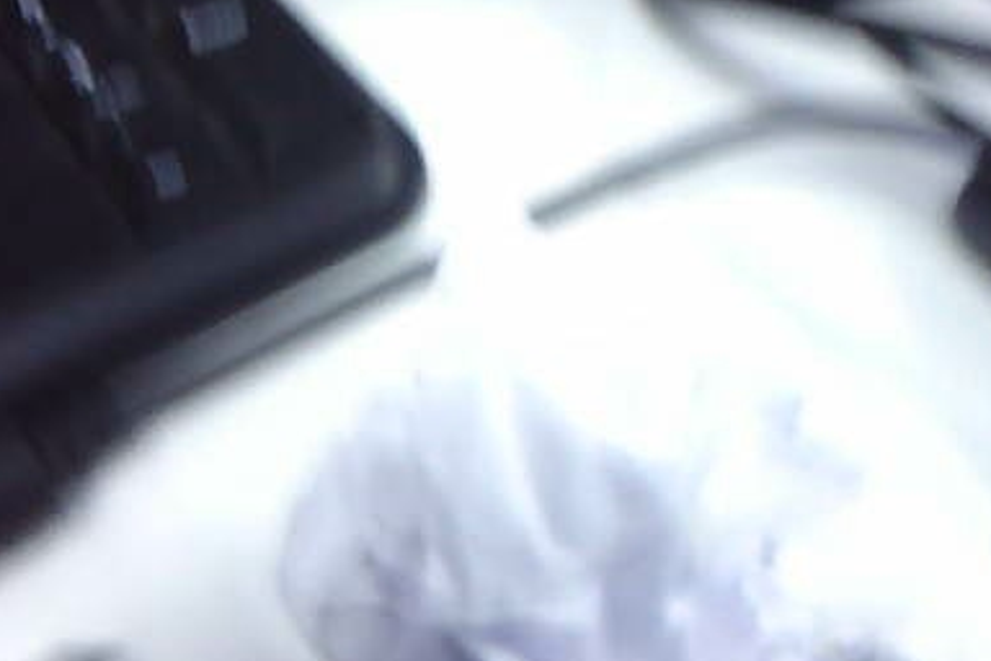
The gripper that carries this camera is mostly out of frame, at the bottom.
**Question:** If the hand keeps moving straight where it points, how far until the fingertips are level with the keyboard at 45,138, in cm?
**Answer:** approx. 9.0 centimeters

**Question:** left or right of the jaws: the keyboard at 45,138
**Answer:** left

